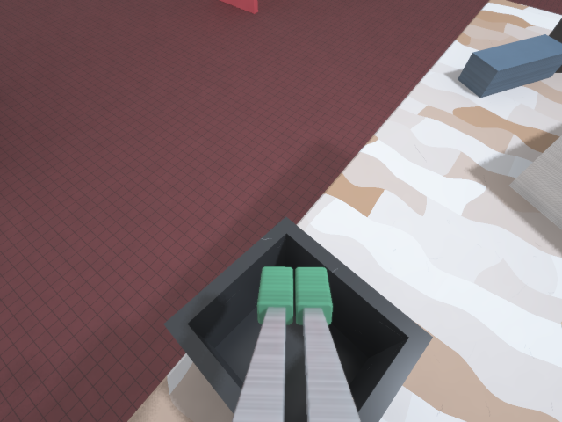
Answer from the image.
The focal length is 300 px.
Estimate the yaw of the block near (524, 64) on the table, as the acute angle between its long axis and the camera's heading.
67 degrees

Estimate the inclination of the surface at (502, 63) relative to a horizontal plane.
0 degrees

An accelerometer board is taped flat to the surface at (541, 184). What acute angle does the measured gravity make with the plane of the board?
0 degrees

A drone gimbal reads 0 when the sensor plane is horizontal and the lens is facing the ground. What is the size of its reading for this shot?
33 degrees

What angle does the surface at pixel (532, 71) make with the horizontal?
90 degrees

